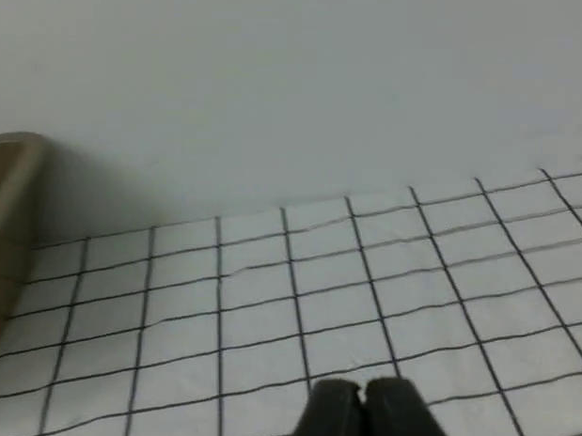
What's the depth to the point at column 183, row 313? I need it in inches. I'd say 21.2 in.
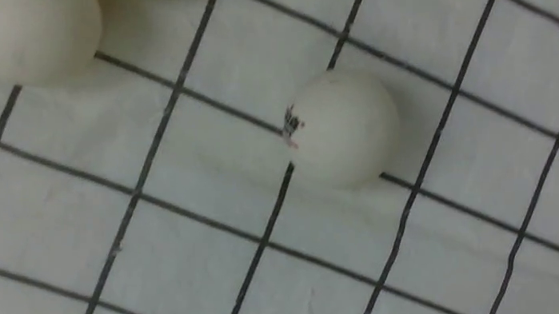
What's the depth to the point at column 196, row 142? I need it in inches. I'd say 10.3 in.
